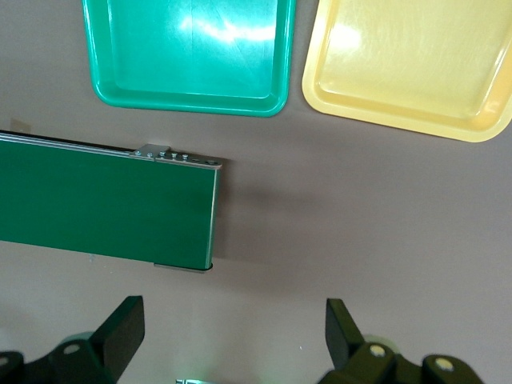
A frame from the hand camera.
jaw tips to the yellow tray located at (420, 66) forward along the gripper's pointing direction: 25 centimeters
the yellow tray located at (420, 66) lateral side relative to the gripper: right
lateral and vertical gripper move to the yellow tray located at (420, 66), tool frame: 22 centimeters to the right, 19 centimeters up
